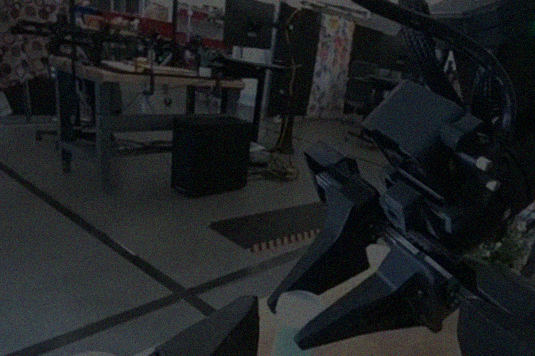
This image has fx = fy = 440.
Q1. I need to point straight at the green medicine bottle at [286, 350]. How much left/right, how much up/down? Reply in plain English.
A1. 1.3 in to the left and 3.4 in down, then it's aligned.

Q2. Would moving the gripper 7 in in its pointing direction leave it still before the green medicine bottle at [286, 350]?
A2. no

